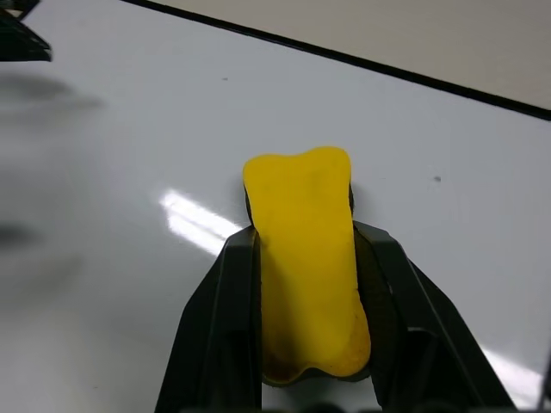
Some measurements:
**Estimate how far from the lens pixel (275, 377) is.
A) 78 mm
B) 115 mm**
A)

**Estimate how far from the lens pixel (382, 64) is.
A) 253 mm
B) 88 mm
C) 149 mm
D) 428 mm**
C)

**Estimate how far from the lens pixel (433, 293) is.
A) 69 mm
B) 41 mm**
A)

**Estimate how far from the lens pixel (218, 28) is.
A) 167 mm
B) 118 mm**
A)

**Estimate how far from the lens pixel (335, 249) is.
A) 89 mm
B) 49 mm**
A)

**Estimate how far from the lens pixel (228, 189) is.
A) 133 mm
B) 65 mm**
A)

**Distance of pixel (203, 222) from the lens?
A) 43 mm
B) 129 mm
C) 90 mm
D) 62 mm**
B)

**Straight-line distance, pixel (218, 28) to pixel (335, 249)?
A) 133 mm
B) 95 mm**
A)

